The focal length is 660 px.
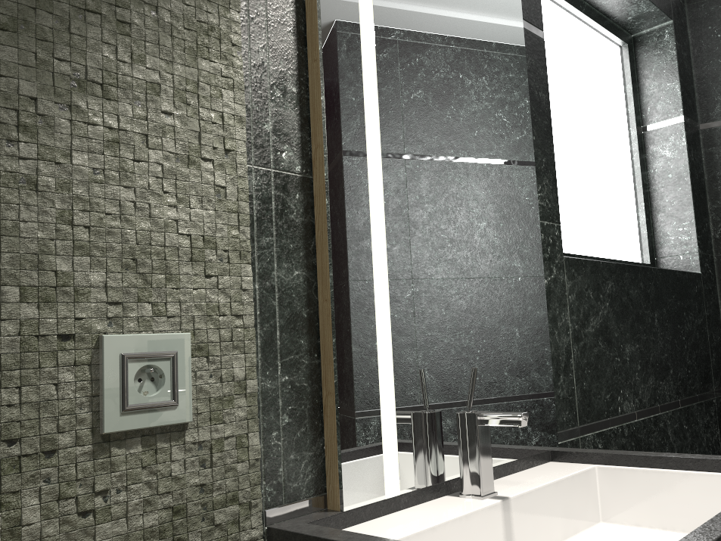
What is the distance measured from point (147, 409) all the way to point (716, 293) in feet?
7.84

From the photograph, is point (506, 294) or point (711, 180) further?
point (711, 180)

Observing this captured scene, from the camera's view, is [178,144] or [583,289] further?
[583,289]

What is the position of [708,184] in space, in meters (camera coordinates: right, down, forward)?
(1.47, -0.37, 2.64)

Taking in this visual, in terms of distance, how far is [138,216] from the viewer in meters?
1.00

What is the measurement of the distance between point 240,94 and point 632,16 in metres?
2.09

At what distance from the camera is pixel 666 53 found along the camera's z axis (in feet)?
8.63

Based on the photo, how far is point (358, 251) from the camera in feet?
3.96

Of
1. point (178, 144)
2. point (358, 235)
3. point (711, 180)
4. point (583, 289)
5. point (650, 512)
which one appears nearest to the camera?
point (178, 144)

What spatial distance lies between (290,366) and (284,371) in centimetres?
1

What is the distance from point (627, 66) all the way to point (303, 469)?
233cm

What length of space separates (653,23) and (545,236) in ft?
4.94

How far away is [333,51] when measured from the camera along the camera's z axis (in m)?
1.23

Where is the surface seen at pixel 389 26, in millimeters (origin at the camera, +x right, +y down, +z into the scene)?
(60, -491, 1341)

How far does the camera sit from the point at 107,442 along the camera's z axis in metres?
0.93

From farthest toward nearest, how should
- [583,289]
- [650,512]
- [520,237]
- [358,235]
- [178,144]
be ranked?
[583,289] → [520,237] → [650,512] → [358,235] → [178,144]

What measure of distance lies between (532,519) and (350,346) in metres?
0.50

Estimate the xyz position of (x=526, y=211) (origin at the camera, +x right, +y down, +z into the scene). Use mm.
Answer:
(410, -146, 1595)

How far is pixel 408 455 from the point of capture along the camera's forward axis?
122cm

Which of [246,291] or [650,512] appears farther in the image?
[650,512]

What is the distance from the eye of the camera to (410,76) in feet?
4.48

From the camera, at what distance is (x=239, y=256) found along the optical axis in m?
1.10

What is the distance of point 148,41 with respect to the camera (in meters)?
1.04
